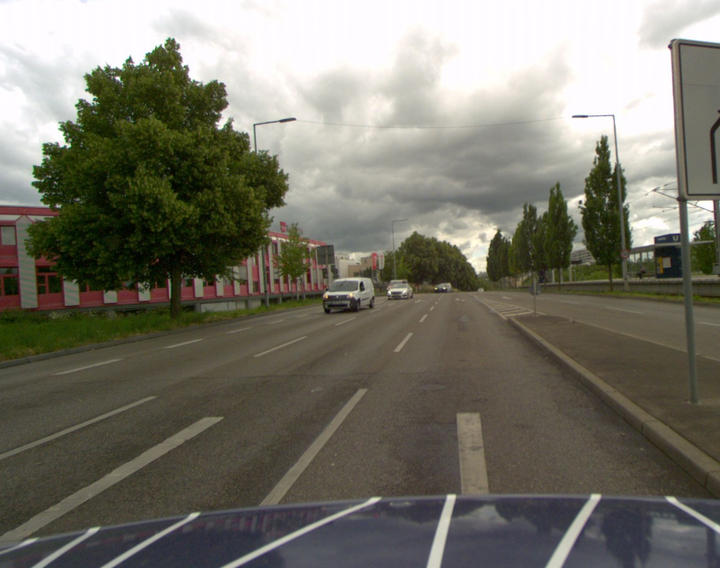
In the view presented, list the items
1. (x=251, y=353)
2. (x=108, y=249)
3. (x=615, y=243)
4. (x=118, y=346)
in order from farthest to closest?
(x=615, y=243) → (x=108, y=249) → (x=118, y=346) → (x=251, y=353)

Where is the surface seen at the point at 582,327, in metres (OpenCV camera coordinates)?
(5.86, 1.16, 10.20)

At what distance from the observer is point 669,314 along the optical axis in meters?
13.1

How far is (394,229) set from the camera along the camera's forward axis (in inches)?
2591

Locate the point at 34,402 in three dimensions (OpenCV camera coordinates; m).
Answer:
(-4.68, 1.78, 7.67)

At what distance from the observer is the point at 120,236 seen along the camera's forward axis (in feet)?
59.6

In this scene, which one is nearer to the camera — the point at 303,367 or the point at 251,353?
the point at 303,367

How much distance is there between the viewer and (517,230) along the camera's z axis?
5273cm

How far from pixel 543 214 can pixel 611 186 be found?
16651 millimetres

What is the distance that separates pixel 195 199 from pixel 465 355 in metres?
14.8

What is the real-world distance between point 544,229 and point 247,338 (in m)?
35.9

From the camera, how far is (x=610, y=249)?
2520 cm

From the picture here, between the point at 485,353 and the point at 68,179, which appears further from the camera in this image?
the point at 68,179

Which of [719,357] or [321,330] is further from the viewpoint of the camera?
[321,330]

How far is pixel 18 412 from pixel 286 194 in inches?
660

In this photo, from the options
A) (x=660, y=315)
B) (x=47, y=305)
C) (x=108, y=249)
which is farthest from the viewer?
(x=47, y=305)

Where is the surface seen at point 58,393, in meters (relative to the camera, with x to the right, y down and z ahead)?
(-4.75, 1.80, 8.34)

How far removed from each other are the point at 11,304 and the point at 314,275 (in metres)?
31.9

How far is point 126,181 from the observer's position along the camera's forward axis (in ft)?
57.2

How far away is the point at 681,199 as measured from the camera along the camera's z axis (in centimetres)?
354

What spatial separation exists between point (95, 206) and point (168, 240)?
3.40 metres

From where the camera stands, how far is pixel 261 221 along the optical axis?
66.1 feet

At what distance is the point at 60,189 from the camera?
68.1 ft
